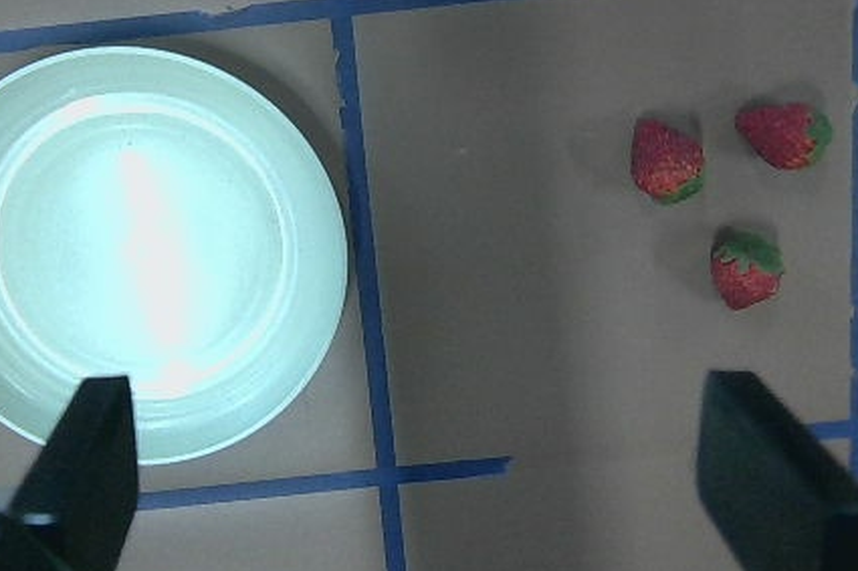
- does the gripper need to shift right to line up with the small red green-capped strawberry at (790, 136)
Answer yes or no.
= yes
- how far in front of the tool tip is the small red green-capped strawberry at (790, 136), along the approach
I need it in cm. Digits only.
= 26.7
